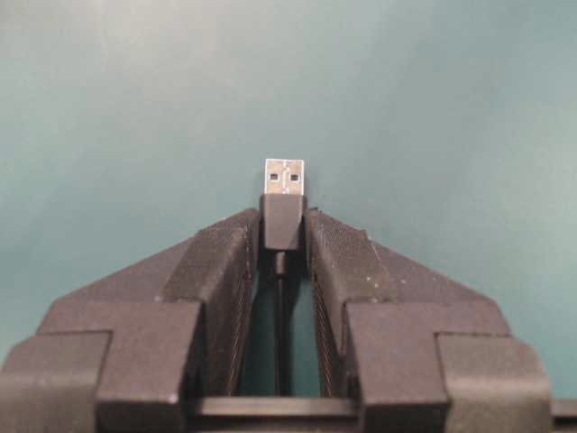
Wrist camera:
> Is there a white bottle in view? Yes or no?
no
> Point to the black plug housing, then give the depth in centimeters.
282,222, 16.4 centimeters
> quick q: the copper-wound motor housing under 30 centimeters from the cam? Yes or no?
I don't see the copper-wound motor housing anywhere in the frame.
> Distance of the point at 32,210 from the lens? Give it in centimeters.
15.7 centimeters
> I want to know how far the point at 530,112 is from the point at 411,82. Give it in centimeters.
3.5 centimeters
